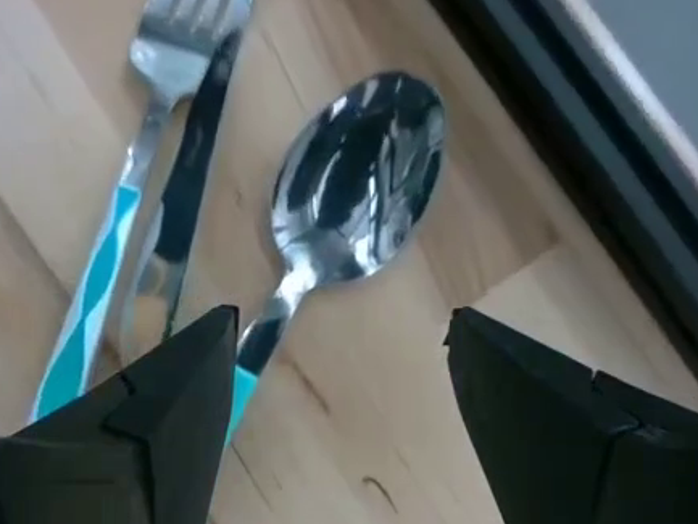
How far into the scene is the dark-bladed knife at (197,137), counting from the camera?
Estimated at 0.142 meters.

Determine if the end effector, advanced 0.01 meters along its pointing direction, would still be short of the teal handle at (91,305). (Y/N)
Y

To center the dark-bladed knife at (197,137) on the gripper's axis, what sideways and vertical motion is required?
Move 0.039 meters left and 0.033 meters up.

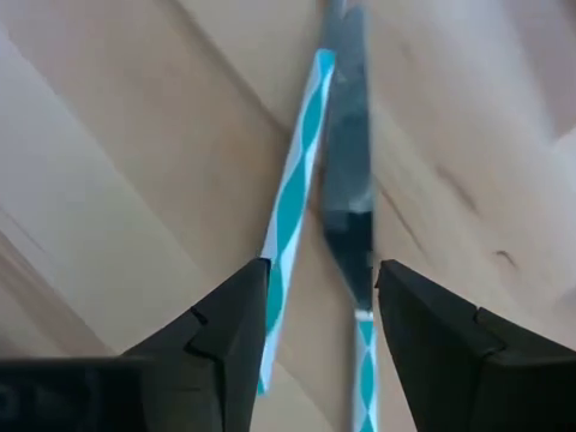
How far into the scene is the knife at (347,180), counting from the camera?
Estimated at 0.141 meters.

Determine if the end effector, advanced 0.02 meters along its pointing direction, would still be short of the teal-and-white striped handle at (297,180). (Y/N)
Y

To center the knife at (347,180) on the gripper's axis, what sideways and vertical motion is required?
Move 0.009 meters right and 0.017 meters up.

